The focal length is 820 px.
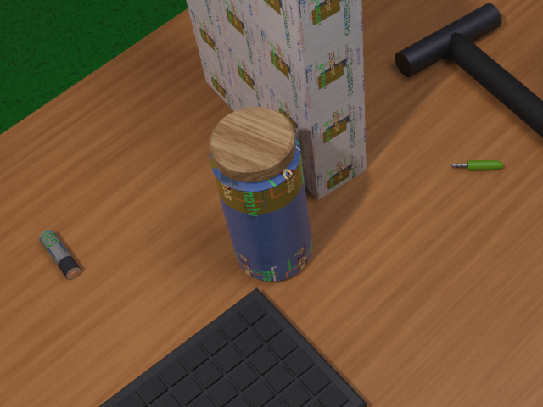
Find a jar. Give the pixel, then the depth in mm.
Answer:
[262,192], 568 mm

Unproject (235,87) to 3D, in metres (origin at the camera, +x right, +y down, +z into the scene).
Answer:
(-0.033, -0.105, 0.744)

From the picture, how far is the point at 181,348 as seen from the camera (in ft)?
2.068

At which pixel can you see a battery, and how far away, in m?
(59, 254), 0.694 m

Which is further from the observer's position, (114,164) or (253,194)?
(114,164)

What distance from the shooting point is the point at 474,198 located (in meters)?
0.698

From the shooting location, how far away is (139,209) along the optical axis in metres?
0.732

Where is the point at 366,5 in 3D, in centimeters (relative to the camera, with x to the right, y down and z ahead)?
(10.0, -20.7, 85.5)

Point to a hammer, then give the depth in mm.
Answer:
[521,101], 726 mm

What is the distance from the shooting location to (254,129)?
573 millimetres

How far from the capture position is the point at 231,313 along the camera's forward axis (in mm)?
644

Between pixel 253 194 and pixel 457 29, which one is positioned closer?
pixel 253 194

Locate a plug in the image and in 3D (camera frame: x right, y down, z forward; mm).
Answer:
(480, 165), at (182, -33, 708)

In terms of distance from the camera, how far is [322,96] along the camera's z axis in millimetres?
619

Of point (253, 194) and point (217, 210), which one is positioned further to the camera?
point (217, 210)

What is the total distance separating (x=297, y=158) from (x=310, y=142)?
0.080 m

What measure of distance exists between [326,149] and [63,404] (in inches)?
11.32

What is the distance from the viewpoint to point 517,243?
668 mm

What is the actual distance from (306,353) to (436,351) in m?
0.099

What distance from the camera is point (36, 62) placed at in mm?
2026

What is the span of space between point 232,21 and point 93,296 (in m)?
0.253
